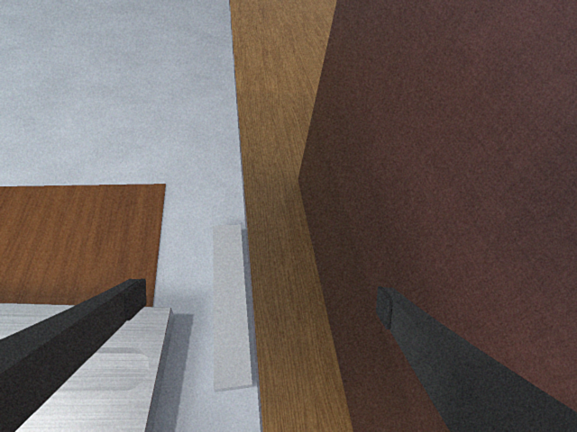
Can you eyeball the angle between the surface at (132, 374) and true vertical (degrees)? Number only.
90

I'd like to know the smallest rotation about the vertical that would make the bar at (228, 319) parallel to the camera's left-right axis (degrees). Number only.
81

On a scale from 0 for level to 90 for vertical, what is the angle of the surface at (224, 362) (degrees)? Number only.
0

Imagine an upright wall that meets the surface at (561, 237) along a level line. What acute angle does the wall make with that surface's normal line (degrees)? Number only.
90

